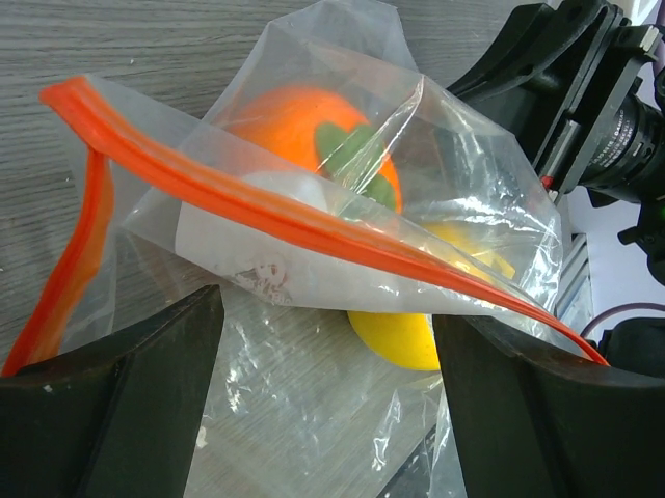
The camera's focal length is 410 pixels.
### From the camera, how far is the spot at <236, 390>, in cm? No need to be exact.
19

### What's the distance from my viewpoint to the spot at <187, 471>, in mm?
116

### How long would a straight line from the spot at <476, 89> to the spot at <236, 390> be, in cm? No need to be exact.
19

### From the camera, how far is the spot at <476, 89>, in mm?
202

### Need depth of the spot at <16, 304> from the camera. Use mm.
131

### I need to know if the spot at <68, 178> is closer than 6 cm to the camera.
no

